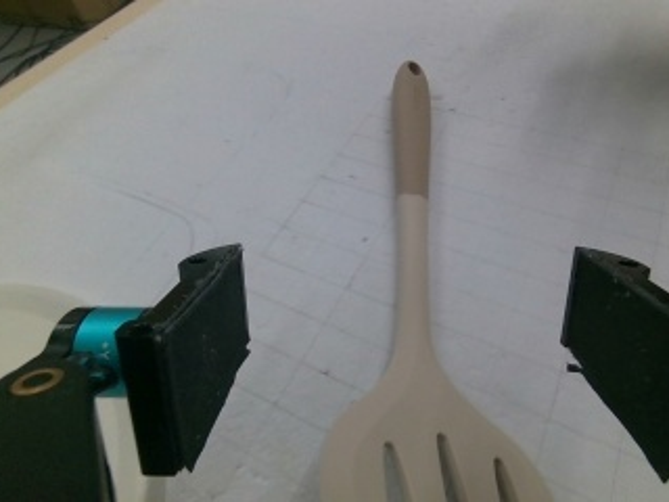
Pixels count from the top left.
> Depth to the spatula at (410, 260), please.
Roughly 20.6 centimetres.
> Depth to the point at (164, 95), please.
Roughly 32.6 centimetres.
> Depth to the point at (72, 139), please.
Roughly 30.9 centimetres.
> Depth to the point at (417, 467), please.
Roughly 13.2 centimetres.
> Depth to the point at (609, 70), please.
Roughly 27.6 centimetres.
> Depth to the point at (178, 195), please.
Roughly 26.1 centimetres.
